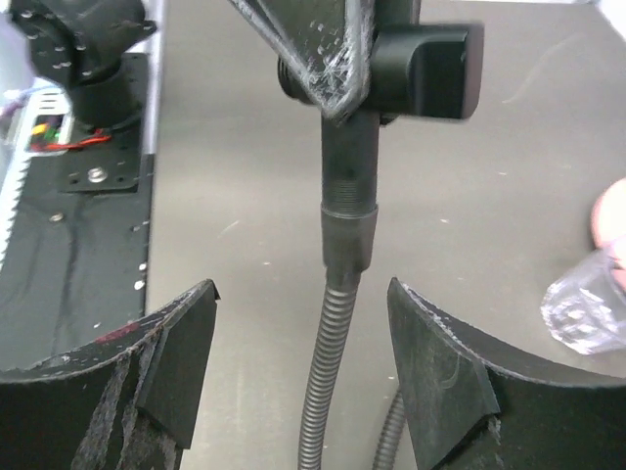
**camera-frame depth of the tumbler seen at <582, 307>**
307 mm

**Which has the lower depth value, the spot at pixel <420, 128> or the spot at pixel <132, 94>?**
The spot at pixel <132, 94>

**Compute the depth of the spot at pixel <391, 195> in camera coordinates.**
400 mm

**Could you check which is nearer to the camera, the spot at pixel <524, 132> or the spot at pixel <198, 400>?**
The spot at pixel <198, 400>

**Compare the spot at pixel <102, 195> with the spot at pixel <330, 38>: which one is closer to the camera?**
The spot at pixel <330, 38>

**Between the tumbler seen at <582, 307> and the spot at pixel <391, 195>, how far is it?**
193 mm

